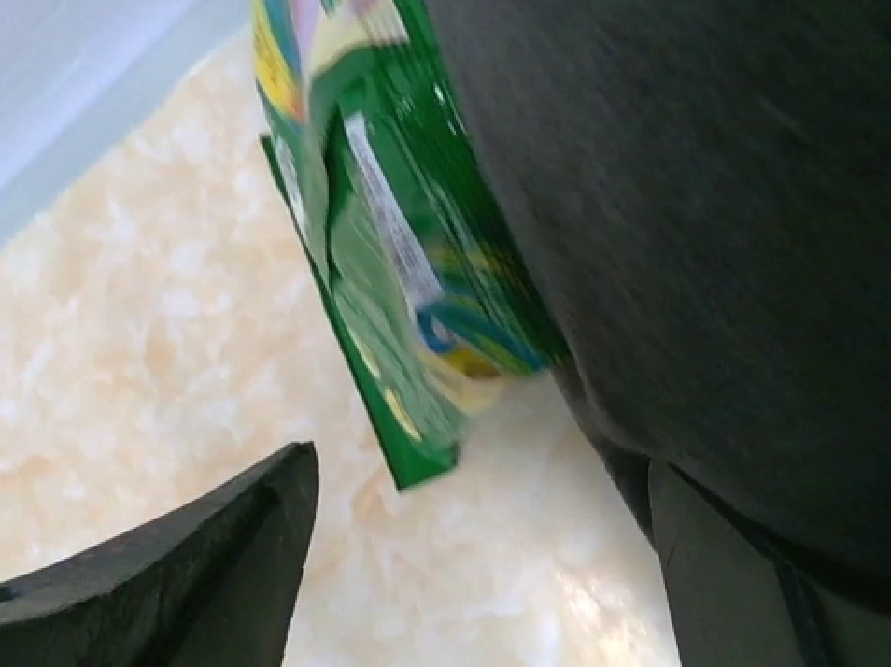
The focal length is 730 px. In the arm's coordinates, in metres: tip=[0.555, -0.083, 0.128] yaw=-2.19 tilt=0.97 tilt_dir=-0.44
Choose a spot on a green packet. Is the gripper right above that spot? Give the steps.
Green packet: pixel (381, 228)
Where the gripper would land: (564, 446)
Error right in the image ≈ -0.014 m
Error up in the image ≈ 0.044 m
Image right, in the arm's axes = (cos(yaw), sin(yaw)) = (cos(-2.19), sin(-2.19)) = (-0.580, -0.814)
Image up, in the arm's axes = (-sin(yaw), cos(yaw)) = (0.814, -0.580)
Move = error right × image right + error up × image up = -0.014 × (-0.580, -0.814) + 0.044 × (0.814, -0.580) = (0.044, -0.014) m
New position = tip + move = (0.555, -0.083) + (0.044, -0.014) = (0.599, -0.097) m
Length of the move = √(0.044² + (-0.014)²) = 0.046 m
Lined up (within 0.02 m)? 0.046 ≥ 0.02, so no
